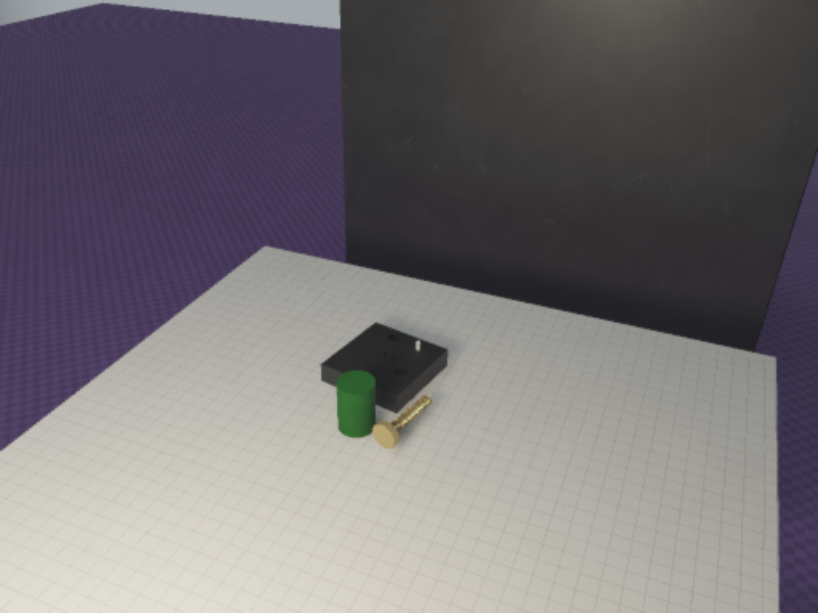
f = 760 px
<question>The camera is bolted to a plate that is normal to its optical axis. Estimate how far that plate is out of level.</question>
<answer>59°</answer>
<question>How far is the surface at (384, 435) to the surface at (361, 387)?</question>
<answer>0.052 m</answer>
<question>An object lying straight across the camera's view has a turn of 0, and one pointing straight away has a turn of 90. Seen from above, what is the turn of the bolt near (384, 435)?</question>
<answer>53°</answer>
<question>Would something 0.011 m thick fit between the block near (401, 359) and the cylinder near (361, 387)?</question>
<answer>yes</answer>
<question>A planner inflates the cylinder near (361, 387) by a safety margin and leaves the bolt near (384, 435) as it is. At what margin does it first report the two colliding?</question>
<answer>0.009 m</answer>
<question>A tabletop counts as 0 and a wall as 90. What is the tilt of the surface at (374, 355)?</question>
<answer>0°</answer>
